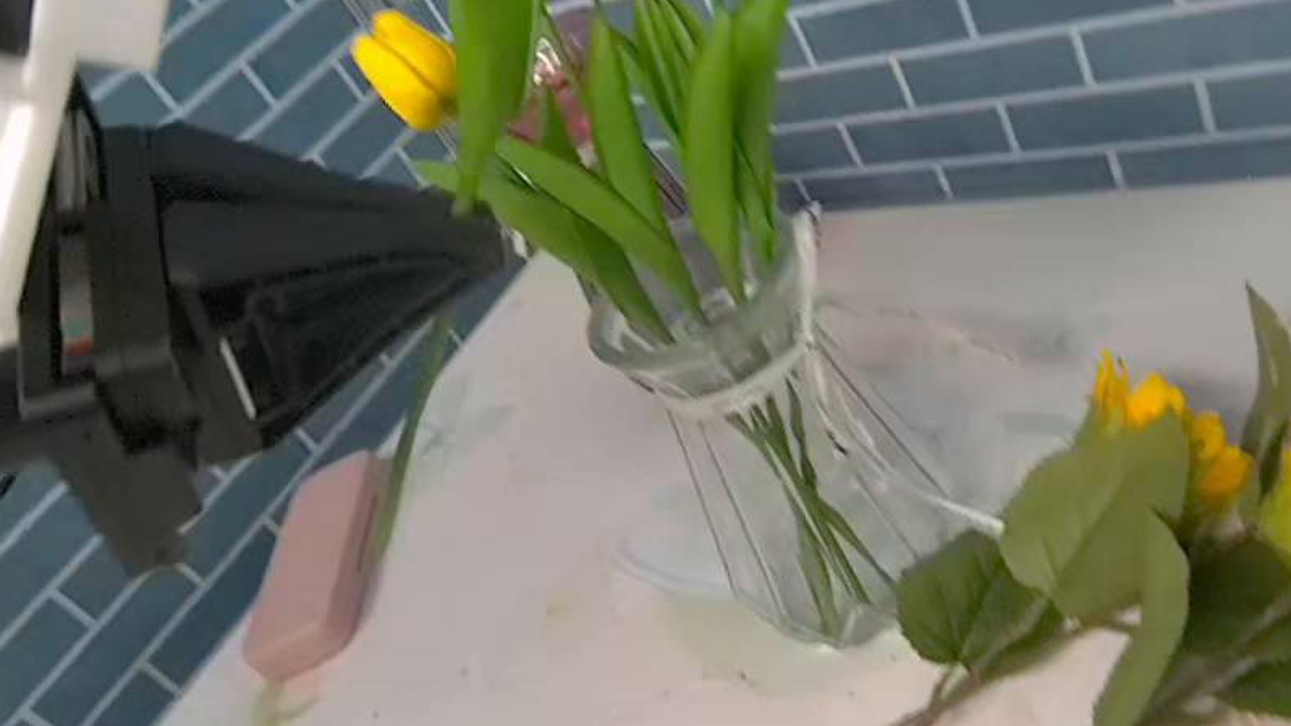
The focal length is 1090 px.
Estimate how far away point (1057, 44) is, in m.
0.643
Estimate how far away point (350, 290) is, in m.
0.263
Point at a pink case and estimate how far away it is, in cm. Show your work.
Position in the image: (309, 566)
Opposite edges: (279, 683), (369, 449)
Apparent span = √((369 - 279)² + (683 - 449)²) = 251 px
Actual span ≈ 15.9 cm
Depth = focal length · actual span / apparent span = 1090 · 15.9 / 251 = 69.0 cm
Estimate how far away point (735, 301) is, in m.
0.430
